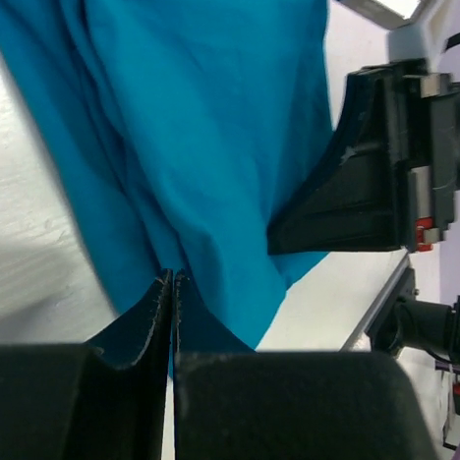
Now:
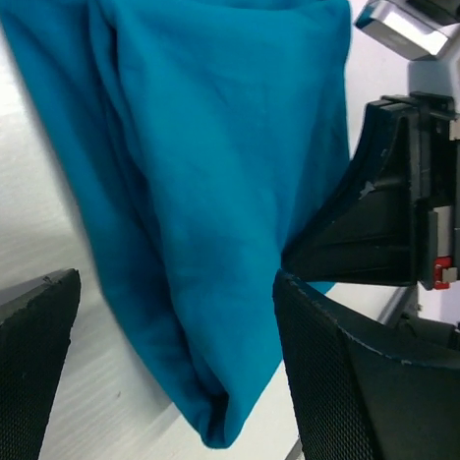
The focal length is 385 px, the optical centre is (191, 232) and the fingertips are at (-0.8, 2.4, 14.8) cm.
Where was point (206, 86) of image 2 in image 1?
[179, 49]
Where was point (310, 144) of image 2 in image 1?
[290, 115]
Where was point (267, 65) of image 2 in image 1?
[240, 31]
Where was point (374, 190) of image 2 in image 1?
[355, 155]
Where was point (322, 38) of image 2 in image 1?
[297, 7]
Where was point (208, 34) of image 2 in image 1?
out of view
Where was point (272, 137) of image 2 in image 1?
[250, 104]
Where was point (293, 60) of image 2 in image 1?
[267, 28]
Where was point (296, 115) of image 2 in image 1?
[273, 83]
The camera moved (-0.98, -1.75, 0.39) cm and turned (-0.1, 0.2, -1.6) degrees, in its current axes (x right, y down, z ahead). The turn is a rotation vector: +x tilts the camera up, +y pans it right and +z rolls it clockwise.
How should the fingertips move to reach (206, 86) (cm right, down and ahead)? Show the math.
Same point in image 1: (179, 49)
Lens distortion: small
Without the rotation = (179, 49) rotated by (0.1, -0.2, 1.6) degrees = (183, 48)
Parallax in y = 48 - 86 = -38 px
Pixels from centre = 48 - 232 = -184 px
Depth = (focal length · move down - pixels from centre · move ahead) / parallax = (385 · (-1.75) - (-184) · 0.39) / (-38) = (-673.75 - (-71.76)) / (-38) = -601.99 / (-38) = 15.8 cm
Right of the camera = (x - centre x) · depth / focal length = (206 - 191) · 15.8 / 385 = 0.6 cm
Down from the camera = (y - centre y) · depth / focal length = (86 - 232) · 15.8 / 385 = -6.0 cm
Offset = (right, down, depth) - fingertips = (0.6, -6.0, 15.8) - (-0.8, 2.4, 14.8) = (1.4, -8.4, 1.0) cm
Would closing now pinch that exact spot? no
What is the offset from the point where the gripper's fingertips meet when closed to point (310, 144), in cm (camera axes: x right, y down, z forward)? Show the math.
Same point in image 1: (290, 115)
Lens distortion: small
Without the rotation = (290, 115) rotated by (0.1, -0.2, 1.6) degrees = (292, 117)
Parallax in y = 117 - 144 = -27 px
Pixels from centre = 117 - 232 = -115 px
Depth = (focal length · move down - pixels from centre · move ahead) / parallax = (385 · (-1.75) - (-115) · 0.39) / (-27) = (-673.75 - (-44.85)) / (-27) = -628.9 / (-27) = 23.3 cm
Right of the camera = (x - centre x) · depth / focal length = (310 - 191) · 23.3 / 385 = 7.2 cm
Down from the camera = (y - centre y) · depth / focal length = (144 - 232) · 23.3 / 385 = -5.3 cm
Offset = (right, down, depth) - fingertips = (7.2, -5.3, 23.3) - (-0.8, 2.4, 14.8) = (8.0, -7.7, 8.5) cm
Would closing now pinch that exact spot? no
